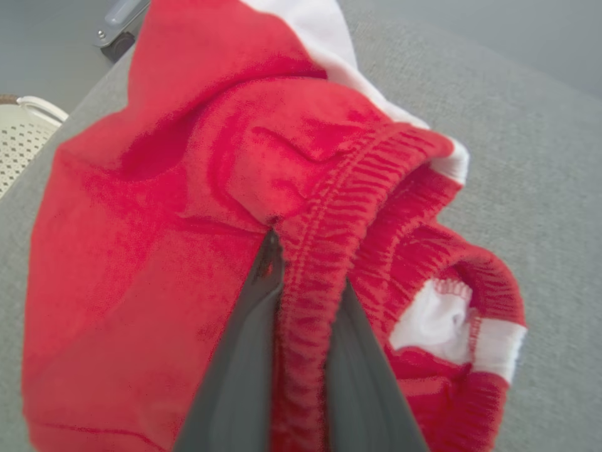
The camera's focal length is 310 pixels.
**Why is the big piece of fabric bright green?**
It's red and white, not green.

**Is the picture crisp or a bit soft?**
A bit soft and hazy.

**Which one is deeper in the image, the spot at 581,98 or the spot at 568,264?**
The spot at 581,98 is deeper.

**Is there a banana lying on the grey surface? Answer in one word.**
No

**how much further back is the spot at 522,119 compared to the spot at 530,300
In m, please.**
by 0.044 meters

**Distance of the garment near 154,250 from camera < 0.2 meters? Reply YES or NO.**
YES

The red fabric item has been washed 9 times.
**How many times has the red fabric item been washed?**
The red fabric item has been washed 9 times.

